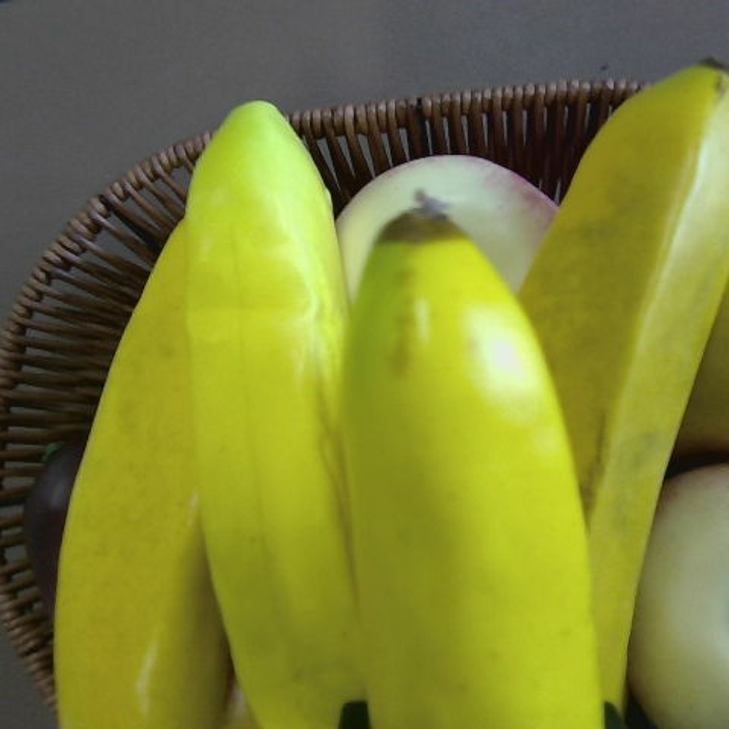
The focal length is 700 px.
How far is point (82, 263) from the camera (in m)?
0.24
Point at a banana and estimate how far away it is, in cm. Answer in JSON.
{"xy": [471, 561], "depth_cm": 10.3}
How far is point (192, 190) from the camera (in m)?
0.13
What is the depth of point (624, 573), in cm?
15.4
